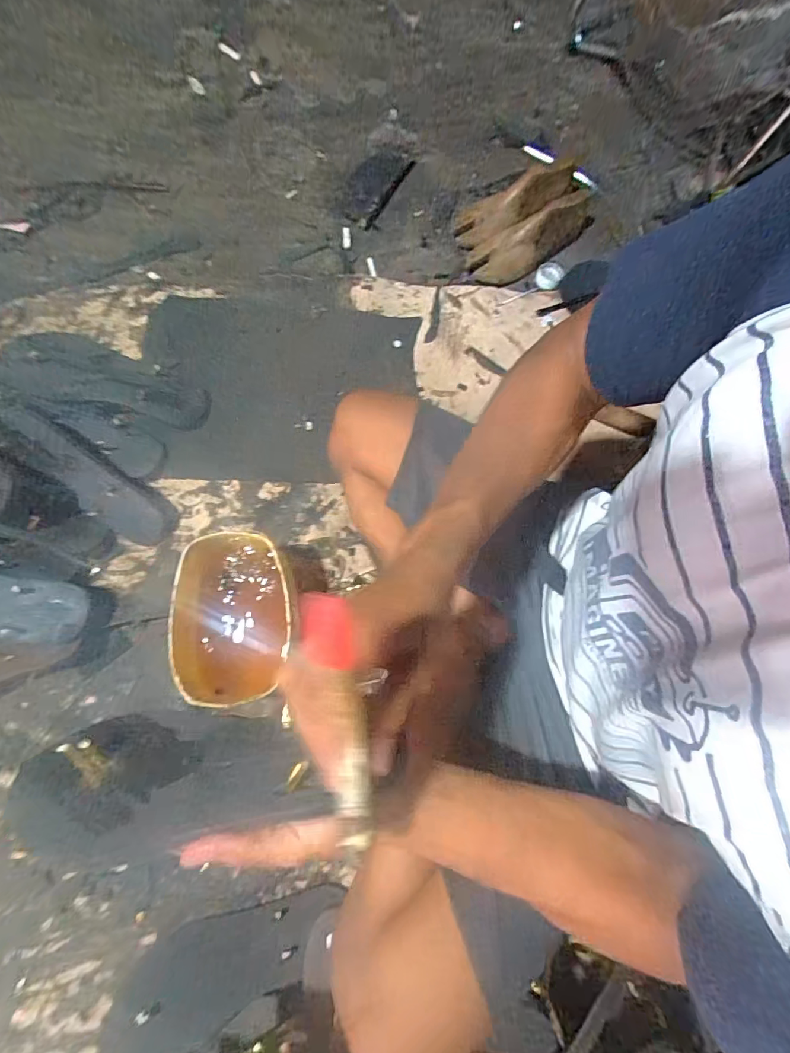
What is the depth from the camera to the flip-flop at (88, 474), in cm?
60.4
